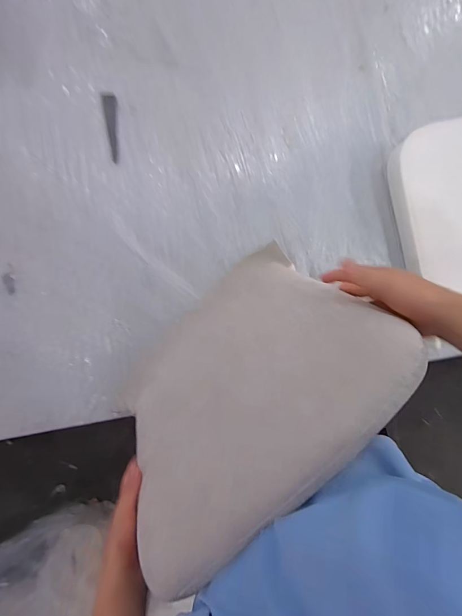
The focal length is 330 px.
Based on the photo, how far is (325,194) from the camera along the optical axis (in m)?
0.709

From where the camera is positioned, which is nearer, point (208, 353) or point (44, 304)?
point (208, 353)

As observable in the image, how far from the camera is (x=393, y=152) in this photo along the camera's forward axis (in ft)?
2.287

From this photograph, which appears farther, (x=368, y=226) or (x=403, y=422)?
(x=403, y=422)

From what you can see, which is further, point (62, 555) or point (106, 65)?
point (62, 555)

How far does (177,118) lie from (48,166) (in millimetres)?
292

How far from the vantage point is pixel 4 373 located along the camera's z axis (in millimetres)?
729

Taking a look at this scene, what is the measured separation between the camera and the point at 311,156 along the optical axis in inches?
27.83

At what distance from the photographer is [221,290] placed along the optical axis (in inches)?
27.89

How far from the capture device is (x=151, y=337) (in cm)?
71.7

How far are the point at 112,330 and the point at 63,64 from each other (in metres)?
0.601

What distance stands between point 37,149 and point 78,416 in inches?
22.97

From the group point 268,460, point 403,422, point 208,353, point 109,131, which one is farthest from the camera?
point 403,422

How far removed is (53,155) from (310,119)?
1.811ft

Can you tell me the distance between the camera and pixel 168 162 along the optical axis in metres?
0.723

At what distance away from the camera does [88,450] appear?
1411mm

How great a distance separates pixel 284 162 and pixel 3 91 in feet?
2.082

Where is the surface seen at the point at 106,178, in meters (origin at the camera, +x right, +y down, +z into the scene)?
(-0.270, -0.280, 0.726)

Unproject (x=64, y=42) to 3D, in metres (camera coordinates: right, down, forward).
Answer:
(-0.369, -0.589, 0.742)

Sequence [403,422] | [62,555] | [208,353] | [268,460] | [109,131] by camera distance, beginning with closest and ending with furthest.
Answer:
[268,460]
[208,353]
[109,131]
[62,555]
[403,422]

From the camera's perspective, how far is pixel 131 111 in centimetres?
73.3

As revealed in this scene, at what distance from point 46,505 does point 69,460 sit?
0.684 ft

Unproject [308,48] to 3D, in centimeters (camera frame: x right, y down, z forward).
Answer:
(16.1, -53.9, 69.7)
